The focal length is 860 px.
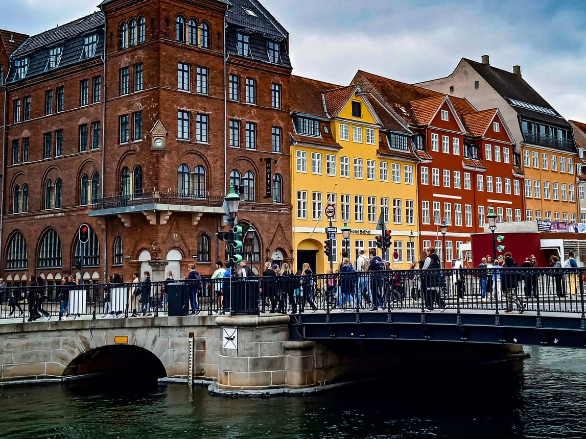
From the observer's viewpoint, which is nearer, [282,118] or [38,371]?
[38,371]

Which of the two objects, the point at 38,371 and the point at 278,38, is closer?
the point at 38,371

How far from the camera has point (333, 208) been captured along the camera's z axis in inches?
1265

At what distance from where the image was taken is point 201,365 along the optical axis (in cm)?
2786

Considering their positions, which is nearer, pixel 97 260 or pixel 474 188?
pixel 97 260

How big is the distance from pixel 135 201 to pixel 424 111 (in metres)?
26.0

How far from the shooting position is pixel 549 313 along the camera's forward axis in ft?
63.1

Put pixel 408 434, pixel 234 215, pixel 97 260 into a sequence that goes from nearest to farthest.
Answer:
1. pixel 408 434
2. pixel 234 215
3. pixel 97 260

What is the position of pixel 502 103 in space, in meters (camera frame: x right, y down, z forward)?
(17.36, -9.54, 69.41)

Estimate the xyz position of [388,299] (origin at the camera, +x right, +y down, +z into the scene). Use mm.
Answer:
(2560, 2153, 23095)

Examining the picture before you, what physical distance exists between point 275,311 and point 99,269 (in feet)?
72.8

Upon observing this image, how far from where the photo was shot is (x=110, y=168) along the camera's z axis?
46.1m

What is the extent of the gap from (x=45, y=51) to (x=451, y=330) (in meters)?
39.4

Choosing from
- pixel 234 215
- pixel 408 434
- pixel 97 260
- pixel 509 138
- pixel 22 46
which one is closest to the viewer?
pixel 408 434

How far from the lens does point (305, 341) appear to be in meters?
25.5

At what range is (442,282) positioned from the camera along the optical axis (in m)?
22.4

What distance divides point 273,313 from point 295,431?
6.11 meters

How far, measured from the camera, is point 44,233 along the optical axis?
50.6 meters

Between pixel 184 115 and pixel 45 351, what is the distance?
61.0ft

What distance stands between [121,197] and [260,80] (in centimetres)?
1075

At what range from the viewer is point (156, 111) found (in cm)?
4373

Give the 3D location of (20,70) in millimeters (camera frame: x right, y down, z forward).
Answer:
(-17458, -9597, 55574)

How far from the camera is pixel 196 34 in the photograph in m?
46.0
